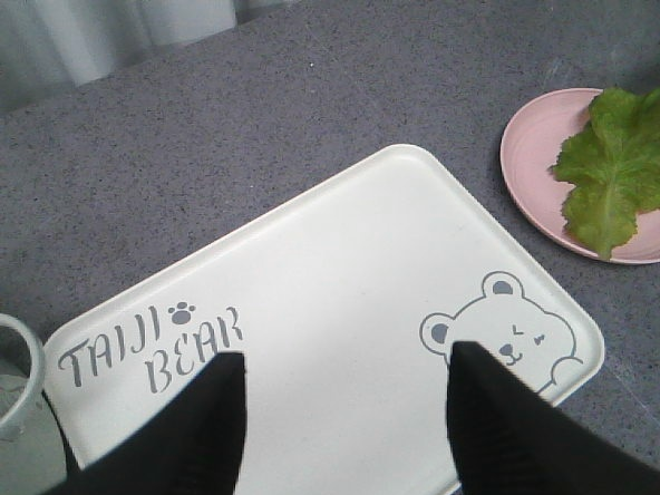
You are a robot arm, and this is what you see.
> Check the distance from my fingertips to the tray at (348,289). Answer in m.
0.333 m
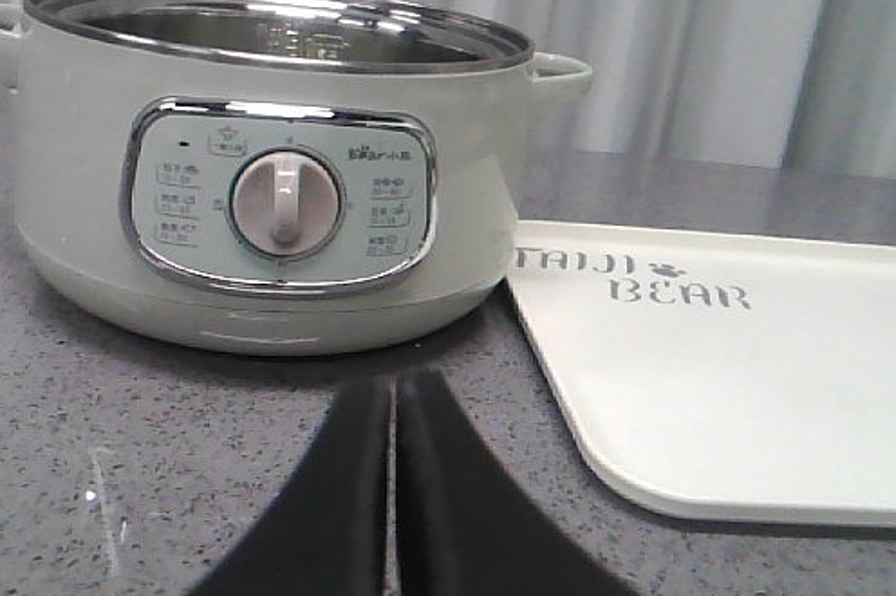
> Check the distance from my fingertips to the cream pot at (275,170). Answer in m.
0.202 m
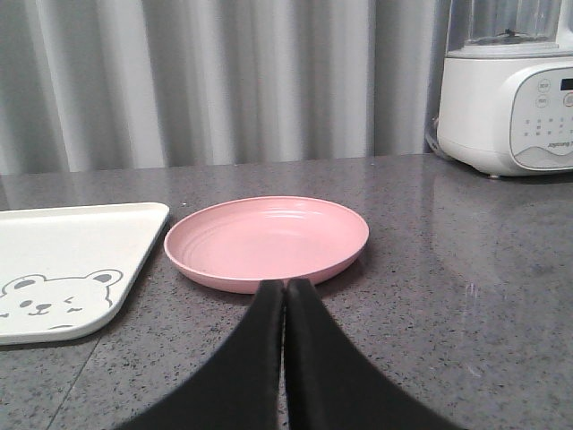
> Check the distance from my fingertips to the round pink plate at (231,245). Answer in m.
0.335 m
